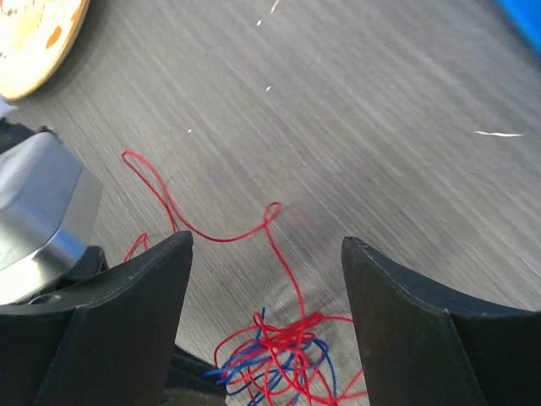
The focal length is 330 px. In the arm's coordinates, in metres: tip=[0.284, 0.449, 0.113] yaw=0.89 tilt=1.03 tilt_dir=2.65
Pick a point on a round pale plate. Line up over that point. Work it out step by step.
Round pale plate: pixel (38, 29)
Going straight down, the gripper lands at: (306, 244)
Error right in the image ≈ -0.260 m
Error up in the image ≈ 0.208 m
Image right, in the arm's axes = (cos(yaw), sin(yaw)) = (cos(0.89), sin(0.89)) = (0.629, 0.777)
Image up, in the arm's axes = (-sin(yaw), cos(yaw)) = (-0.777, 0.629)
Move = error right * image right + error up * image up = -0.260 * (0.629, 0.777) + 0.208 * (-0.777, 0.629) = (-0.325, -0.071) m
Target = tip + move = (0.284, 0.449) + (-0.325, -0.071) = (-0.041, 0.378) m
Length of the move = sqrt((-0.325)^2 + (-0.071)^2) = 0.333 m
Lined up already (within 0.02 m)? 0.333 >= 0.02, so no
